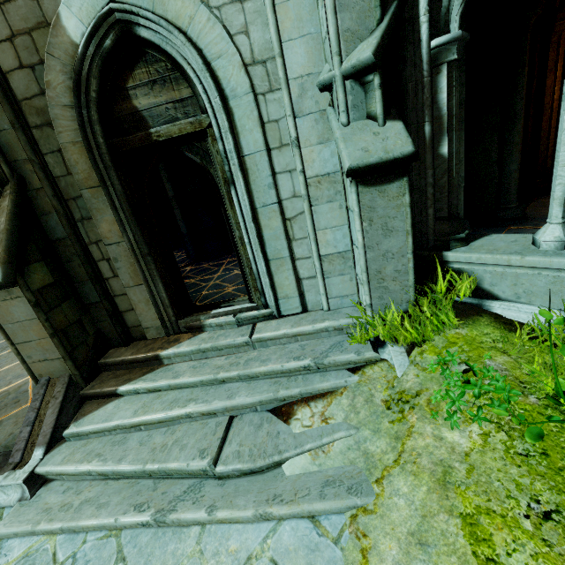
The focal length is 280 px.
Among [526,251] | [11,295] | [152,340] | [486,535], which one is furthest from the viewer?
[152,340]

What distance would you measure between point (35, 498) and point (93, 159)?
13.0 ft

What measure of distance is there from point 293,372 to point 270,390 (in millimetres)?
350

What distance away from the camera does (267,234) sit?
12.6 feet

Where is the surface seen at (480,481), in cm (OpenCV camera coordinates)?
(144, 145, 205)

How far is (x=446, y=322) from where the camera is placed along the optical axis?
281cm

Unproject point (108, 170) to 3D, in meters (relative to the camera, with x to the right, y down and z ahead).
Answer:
(-2.26, -1.45, 3.66)

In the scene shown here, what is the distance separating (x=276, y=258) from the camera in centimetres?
396

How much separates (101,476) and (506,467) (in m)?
3.89

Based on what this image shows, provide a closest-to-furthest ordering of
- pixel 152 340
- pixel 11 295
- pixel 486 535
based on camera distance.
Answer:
1. pixel 486 535
2. pixel 11 295
3. pixel 152 340

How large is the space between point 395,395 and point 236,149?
10.9 ft

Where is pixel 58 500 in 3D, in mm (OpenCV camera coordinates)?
(-2390, 2334, 3018)

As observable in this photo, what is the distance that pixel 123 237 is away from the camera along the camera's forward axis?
396 centimetres

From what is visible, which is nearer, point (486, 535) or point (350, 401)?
point (486, 535)

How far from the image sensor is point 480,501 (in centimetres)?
195

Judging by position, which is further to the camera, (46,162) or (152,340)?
(152,340)

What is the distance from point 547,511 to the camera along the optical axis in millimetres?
1802

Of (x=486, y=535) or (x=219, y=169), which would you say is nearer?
(x=486, y=535)

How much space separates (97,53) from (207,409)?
14.0 ft

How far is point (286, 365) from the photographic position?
11.4 feet

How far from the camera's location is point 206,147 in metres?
3.63

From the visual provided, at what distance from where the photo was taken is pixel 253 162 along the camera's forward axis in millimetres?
3521

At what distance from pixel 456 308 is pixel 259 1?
4.00 m
